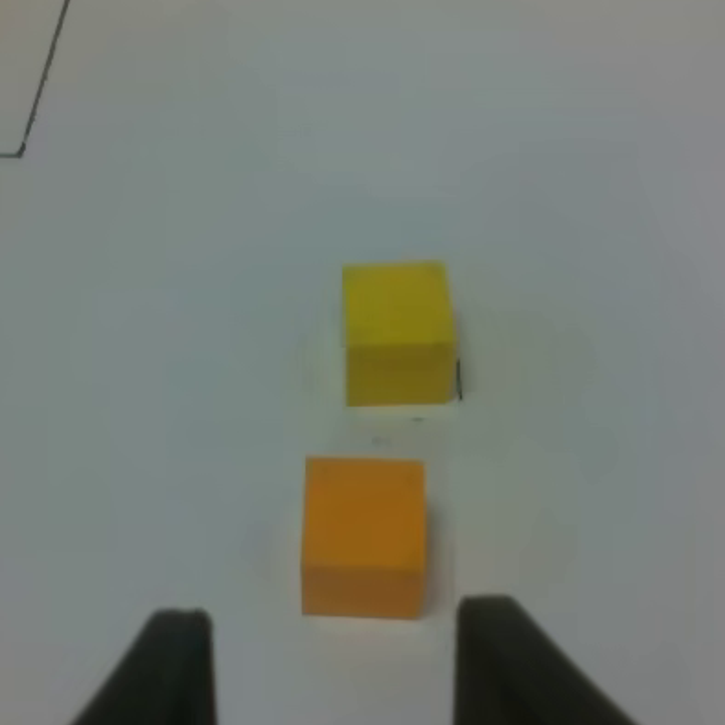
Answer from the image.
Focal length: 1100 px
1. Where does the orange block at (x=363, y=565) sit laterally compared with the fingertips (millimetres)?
23 mm right
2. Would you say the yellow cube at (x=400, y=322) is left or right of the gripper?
right
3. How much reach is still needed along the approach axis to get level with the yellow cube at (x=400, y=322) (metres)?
0.290 m
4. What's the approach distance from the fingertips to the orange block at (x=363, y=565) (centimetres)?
20.7 cm
